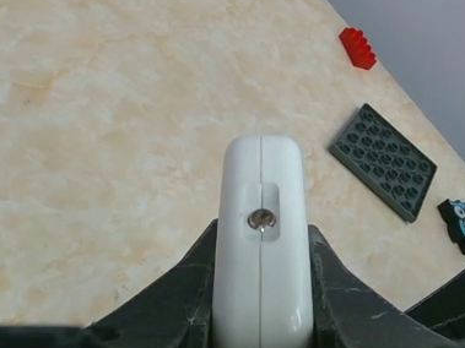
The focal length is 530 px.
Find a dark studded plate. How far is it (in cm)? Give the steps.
Position in the image: (372, 150)
Endpoints: (346, 125), (425, 197)
Apparent span = √((425 - 346)² + (197 - 125)²) = 107 px
Actual span ≈ 13.0 cm
Distance = focal length · actual span / apparent span = 530 · 13.0 / 107 = 64.4 cm
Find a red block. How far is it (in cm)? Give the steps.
Position in the image: (353, 41)
Endpoints: (347, 27), (368, 69)
Apparent span = √((368 - 347)² + (69 - 27)²) = 47 px
Actual span ≈ 7.3 cm
Distance = focal length · actual span / apparent span = 530 · 7.3 / 47 = 82.3 cm
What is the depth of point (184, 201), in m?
0.45
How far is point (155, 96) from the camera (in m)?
0.51
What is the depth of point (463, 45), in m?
0.80
